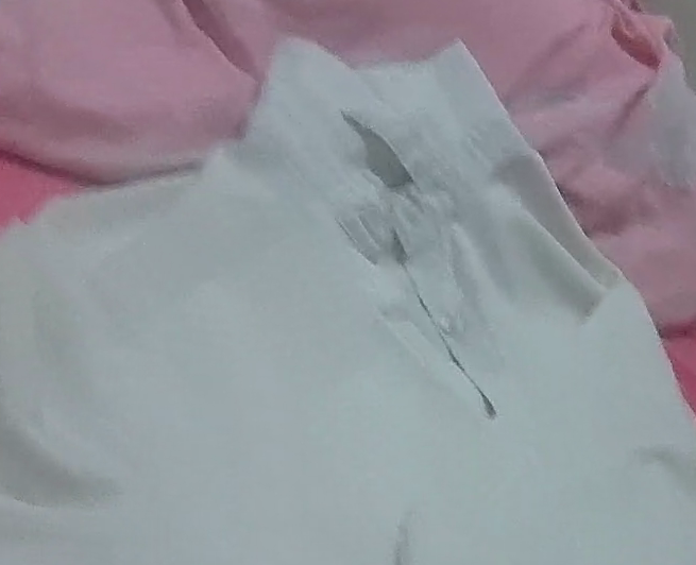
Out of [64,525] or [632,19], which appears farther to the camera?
[632,19]

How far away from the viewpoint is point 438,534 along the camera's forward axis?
282 mm

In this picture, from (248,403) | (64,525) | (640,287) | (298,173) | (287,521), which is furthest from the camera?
(640,287)

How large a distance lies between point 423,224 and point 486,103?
95 millimetres

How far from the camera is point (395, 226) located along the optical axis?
1.445 ft

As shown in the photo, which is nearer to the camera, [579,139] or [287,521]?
[287,521]

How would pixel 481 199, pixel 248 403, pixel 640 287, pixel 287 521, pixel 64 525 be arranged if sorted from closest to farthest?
1. pixel 64 525
2. pixel 287 521
3. pixel 248 403
4. pixel 481 199
5. pixel 640 287

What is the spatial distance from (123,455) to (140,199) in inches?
5.46

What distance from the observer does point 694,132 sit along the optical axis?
0.608 metres

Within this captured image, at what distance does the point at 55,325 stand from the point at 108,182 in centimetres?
11.7

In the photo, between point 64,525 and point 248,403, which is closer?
point 64,525

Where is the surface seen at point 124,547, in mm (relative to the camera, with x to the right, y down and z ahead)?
(-67, 75, 217)

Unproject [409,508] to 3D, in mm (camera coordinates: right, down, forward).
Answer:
(23, 85, 287)

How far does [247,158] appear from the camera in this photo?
1.282 feet

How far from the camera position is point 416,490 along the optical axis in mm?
299

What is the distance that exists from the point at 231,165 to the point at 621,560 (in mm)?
260

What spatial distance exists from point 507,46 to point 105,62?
26.2 cm

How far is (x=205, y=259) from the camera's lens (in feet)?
1.127

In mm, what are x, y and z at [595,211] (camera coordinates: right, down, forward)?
(169, -54, 533)

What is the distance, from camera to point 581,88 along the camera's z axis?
1.764 feet

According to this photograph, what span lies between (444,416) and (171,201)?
158mm

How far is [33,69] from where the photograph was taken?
0.360 metres

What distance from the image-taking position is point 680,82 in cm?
59.4
